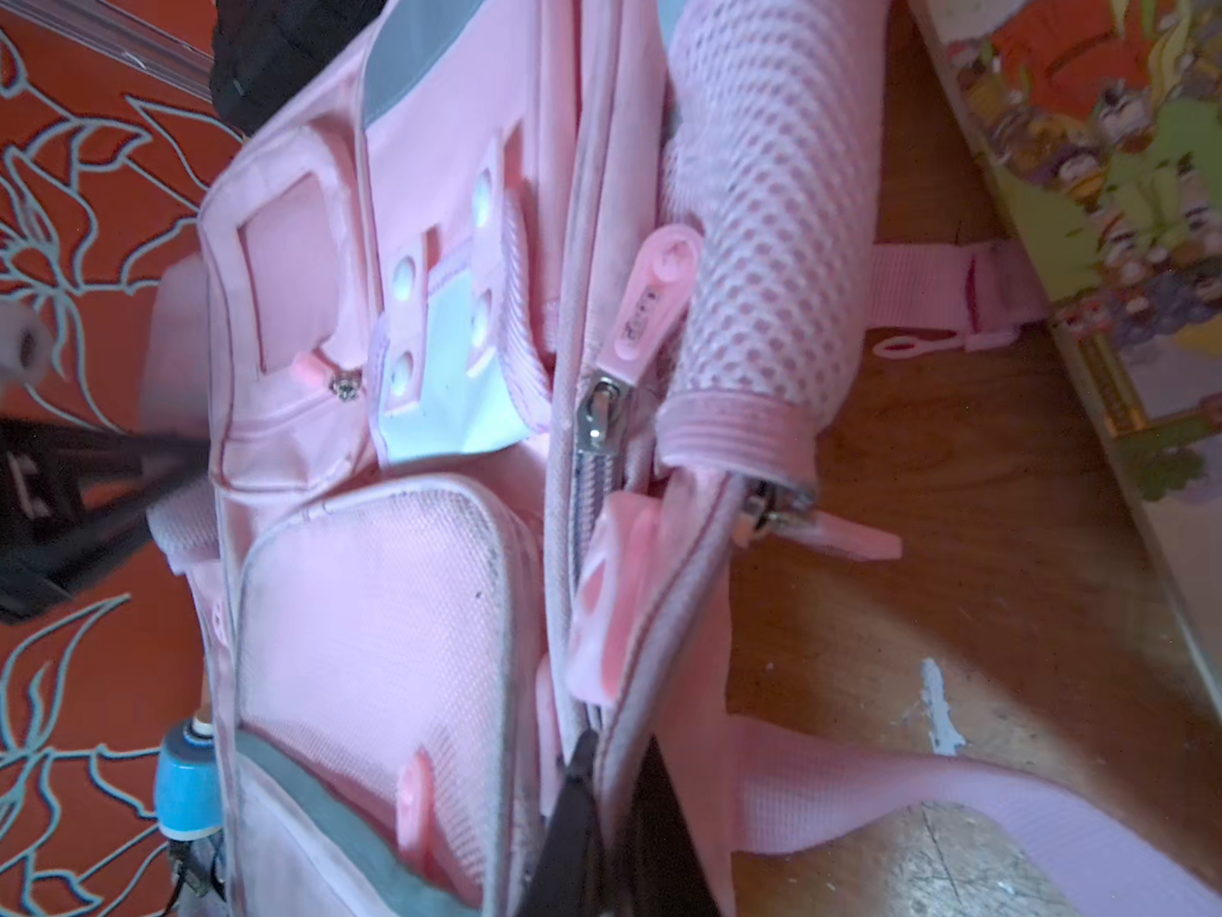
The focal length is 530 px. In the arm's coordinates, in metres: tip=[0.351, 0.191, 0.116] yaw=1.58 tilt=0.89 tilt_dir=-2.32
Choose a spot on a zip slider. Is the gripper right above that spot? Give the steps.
Zip slider: at (597, 415)
Where the gripper would land: (818, 644)
Offset right in the picture ≈ 0.002 m
Offset up in the picture ≈ 0.056 m
Picture right, in the arm's axes = (cos(yaw), sin(yaw)) = (cos(1.58), sin(1.58)) = (-0.009, 1.000)
Picture up, in the arm's axes = (-sin(yaw), cos(yaw)) = (-1.000, -0.009)
Move = offset right * picture right + offset up * picture up = 0.002 * (-0.009, 1.000) + 0.056 * (-1.000, -0.009) = (-0.056, 0.001) m
Target = tip + move = (0.351, 0.191) + (-0.056, 0.001) = (0.295, 0.192) m
Length of the move = sqrt((-0.056)^2 + 0.001^2) = 0.056 m
Lined up (within 0.02 m)? 0.056 >= 0.02, so no
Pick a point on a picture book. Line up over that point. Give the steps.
Picture book: at (1184, 243)
Where the gripper would land: (818, 644)
Offset right in the picture ≈ 0.087 m
Offset up in the picture ≈ 0.094 m
Picture right, in the arm's axes = (cos(yaw), sin(yaw)) = (cos(1.58), sin(1.58)) = (-0.009, 1.000)
Picture up, in the arm's axes = (-sin(yaw), cos(yaw)) = (-1.000, -0.009)
Move = offset right * picture right + offset up * picture up = 0.087 * (-0.009, 1.000) + 0.094 * (-1.000, -0.009) = (-0.095, 0.086) m
Target = tip + move = (0.351, 0.191) + (-0.095, 0.086) = (0.256, 0.277) m
Length of the move = sqrt((-0.095)^2 + 0.086^2) = 0.128 m
Lined up before moving (within 0.02 m)? 0.128 >= 0.02, so no
